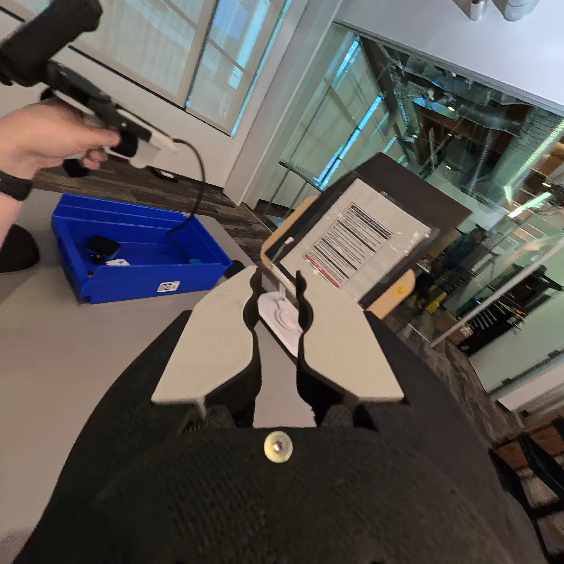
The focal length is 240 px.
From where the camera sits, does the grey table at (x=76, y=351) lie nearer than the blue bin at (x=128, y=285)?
yes

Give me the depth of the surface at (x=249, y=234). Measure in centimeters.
305 cm

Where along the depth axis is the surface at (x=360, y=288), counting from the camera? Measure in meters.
0.54 m

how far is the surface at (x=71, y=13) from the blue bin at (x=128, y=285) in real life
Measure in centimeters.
35 cm

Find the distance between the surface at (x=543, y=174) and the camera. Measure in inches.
157 in

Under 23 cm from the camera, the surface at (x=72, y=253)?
no

